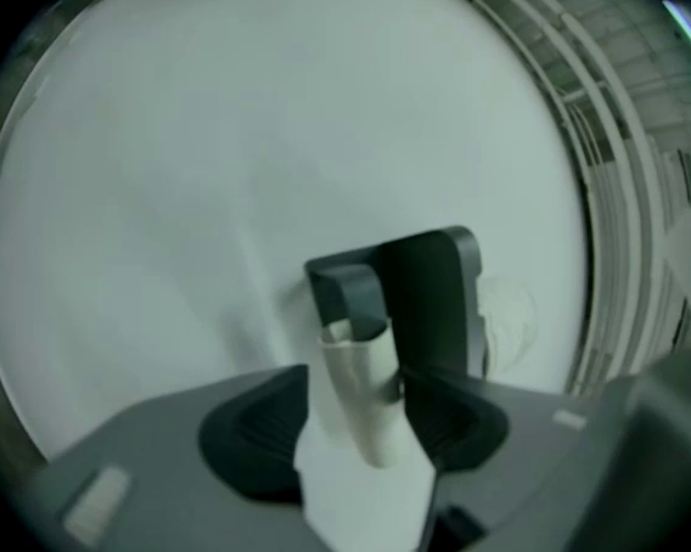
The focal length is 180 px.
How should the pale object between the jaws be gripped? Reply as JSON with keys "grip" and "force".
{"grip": "close both jaws evenly on its sides", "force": "gentle"}
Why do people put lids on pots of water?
A lid traps heat, so the water boils faster.
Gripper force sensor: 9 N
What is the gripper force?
9 N
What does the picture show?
A gripper with dark finger pads reaches around a pale, tube-like object next to a dark, block-like object on a round white surface.
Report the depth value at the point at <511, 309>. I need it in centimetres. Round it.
12 cm
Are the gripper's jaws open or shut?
Open
